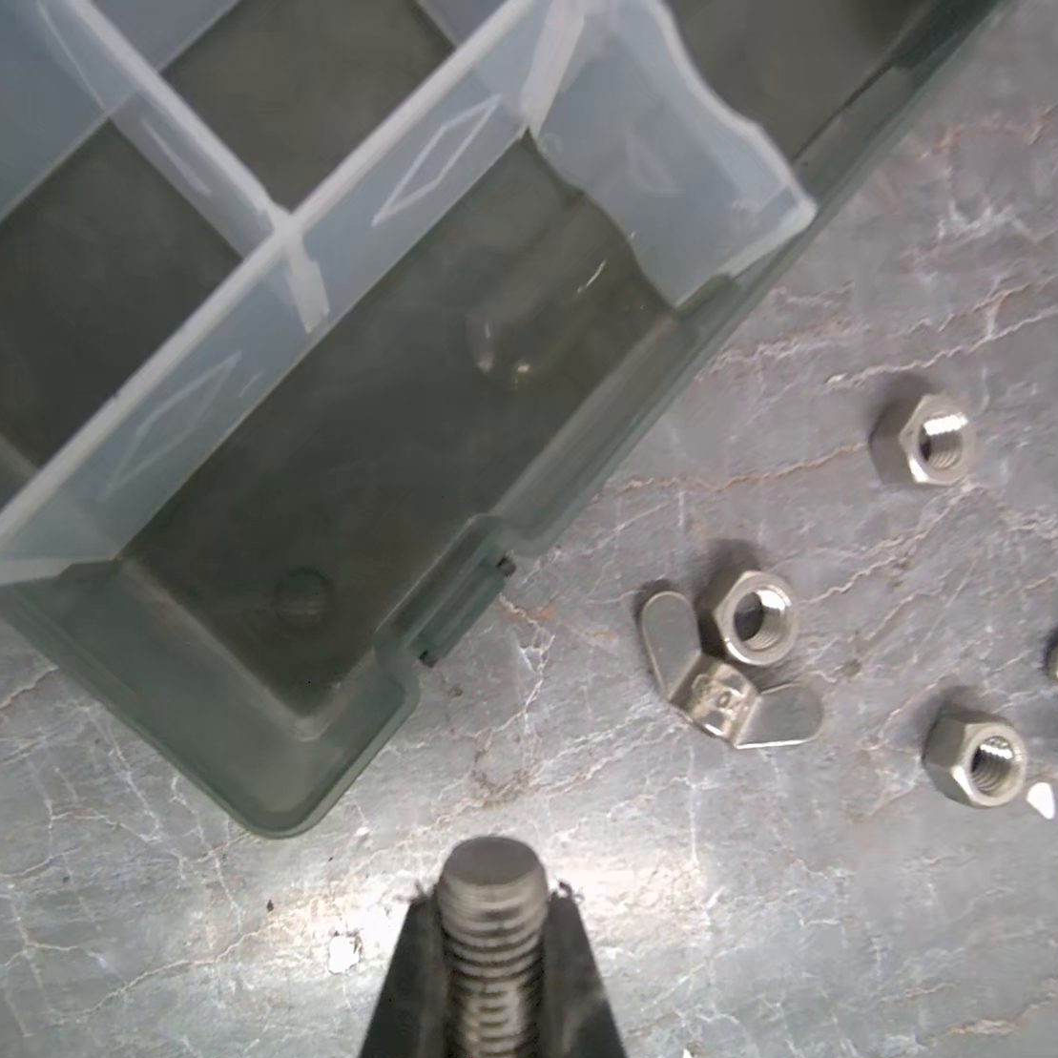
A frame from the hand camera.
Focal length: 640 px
The depth of the silver screw at (494, 884) is 3 inches.
The physical width of the steel nut at (926, 431) comes out to 1 inch.
